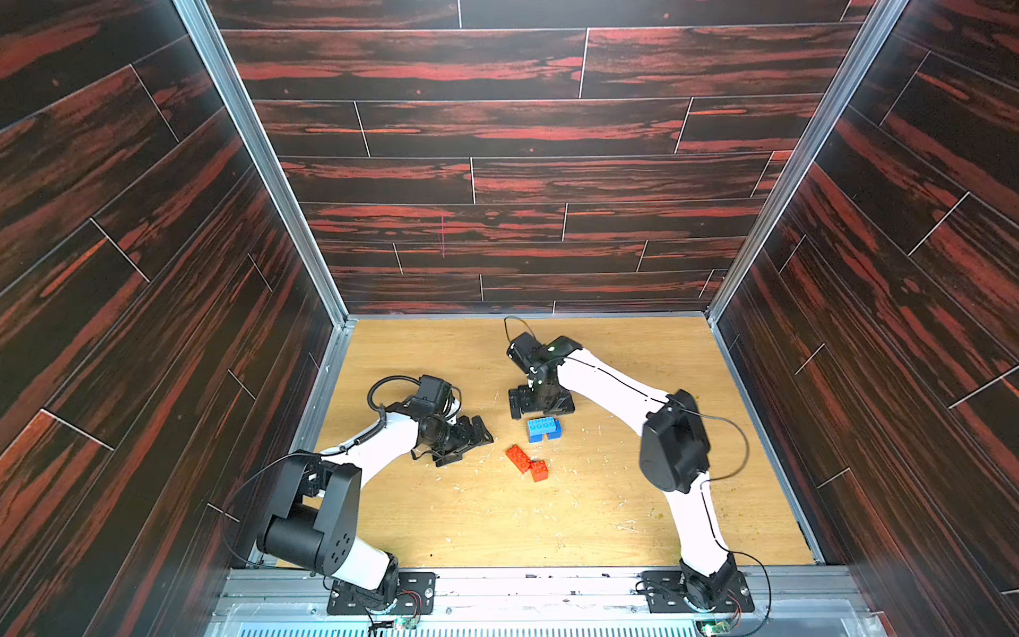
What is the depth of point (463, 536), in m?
0.83
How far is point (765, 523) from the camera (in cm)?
84.5
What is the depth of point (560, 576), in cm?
78.5
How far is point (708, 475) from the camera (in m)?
0.59
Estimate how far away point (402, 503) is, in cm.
87.0
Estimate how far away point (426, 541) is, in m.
0.82
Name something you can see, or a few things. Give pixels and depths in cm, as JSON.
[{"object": "red 2x4 brick", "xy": [520, 461], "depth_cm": 91.0}, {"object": "red 2x2 brick", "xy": [540, 471], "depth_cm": 87.4}, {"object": "aluminium front rail", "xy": [598, 603], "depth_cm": 74.5}]
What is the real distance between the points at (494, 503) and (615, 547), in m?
0.27
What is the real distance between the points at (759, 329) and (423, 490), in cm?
95.3
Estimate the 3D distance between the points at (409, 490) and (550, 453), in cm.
33.8
